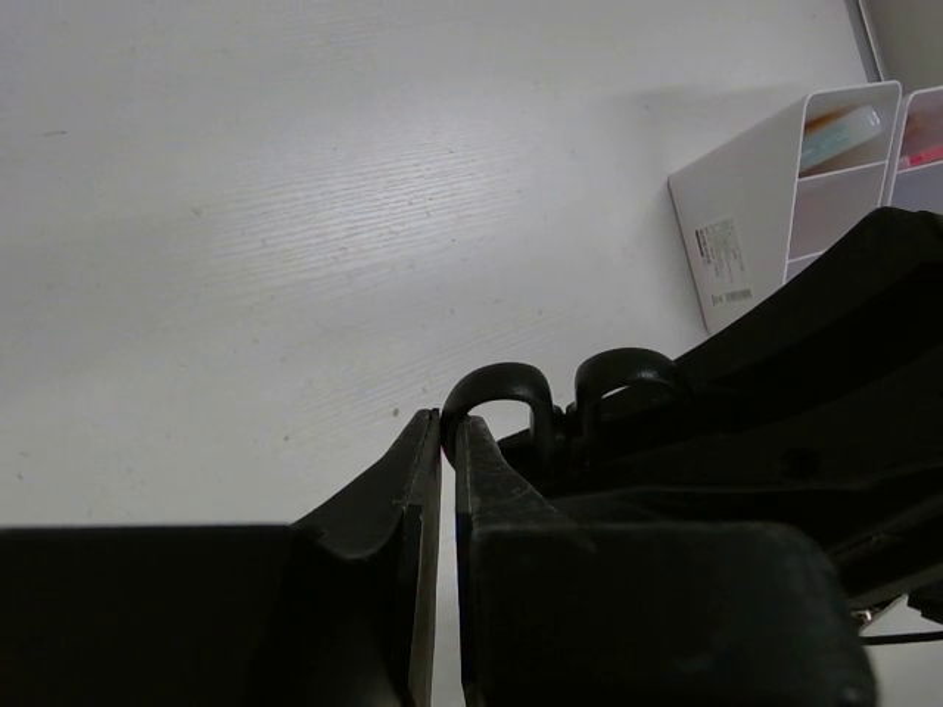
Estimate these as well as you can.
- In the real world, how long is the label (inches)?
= 2.5
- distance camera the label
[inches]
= 17.5
